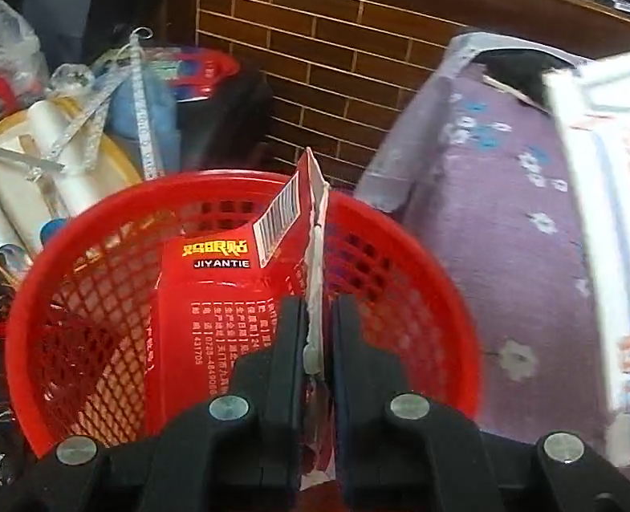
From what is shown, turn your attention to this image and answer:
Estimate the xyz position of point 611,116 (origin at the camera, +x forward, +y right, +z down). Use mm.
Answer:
(120, 86, -37)

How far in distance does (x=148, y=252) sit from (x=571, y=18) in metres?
0.83

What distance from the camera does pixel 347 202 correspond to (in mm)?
269

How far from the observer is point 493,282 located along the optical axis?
288mm

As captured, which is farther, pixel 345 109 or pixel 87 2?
pixel 345 109

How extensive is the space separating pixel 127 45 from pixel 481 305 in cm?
94.7

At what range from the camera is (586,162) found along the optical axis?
12.6cm

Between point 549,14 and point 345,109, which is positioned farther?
point 345,109

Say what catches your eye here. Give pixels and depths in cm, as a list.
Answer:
- red packet (220, 312): 12.5 cm

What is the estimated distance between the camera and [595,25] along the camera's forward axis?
2.348 ft

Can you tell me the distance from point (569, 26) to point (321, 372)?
88.5 centimetres

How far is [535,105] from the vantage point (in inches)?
18.93

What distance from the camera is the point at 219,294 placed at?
127 mm

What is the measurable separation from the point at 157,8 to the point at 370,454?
1.19 meters

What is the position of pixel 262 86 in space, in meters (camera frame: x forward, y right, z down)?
(0.983, -0.112, -0.352)

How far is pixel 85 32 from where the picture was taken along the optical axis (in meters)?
0.82

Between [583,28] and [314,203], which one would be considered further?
[583,28]

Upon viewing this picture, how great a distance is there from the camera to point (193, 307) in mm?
125
